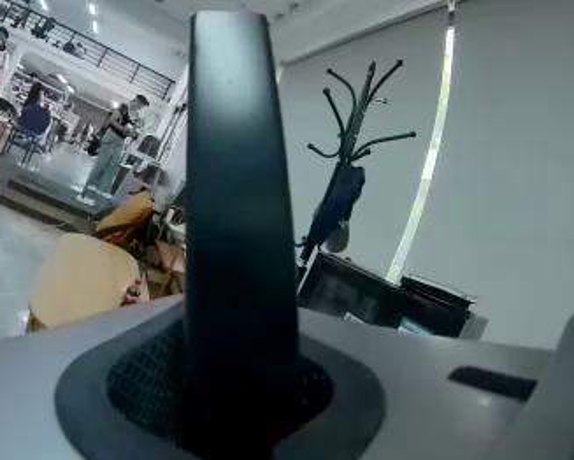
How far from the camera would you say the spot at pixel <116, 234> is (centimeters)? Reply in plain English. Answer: The distance between the lens and the spot at pixel <116, 234> is 173.2 cm.
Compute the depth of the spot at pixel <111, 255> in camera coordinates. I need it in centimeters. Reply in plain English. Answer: From the viewpoint of this photo, the spot at pixel <111, 255> is 143.0 cm away.
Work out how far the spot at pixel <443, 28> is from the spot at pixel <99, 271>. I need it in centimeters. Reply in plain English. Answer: Taking depth into account, the spot at pixel <443, 28> and the spot at pixel <99, 271> are 242.1 cm apart.
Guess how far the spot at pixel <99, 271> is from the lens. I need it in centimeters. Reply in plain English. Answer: Seen from the camera, the spot at pixel <99, 271> lies at a depth of 117.9 cm.
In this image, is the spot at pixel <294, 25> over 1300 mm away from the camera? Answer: yes
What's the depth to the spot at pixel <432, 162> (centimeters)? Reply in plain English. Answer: The spot at pixel <432, 162> has a depth from the camera of 128.0 cm.
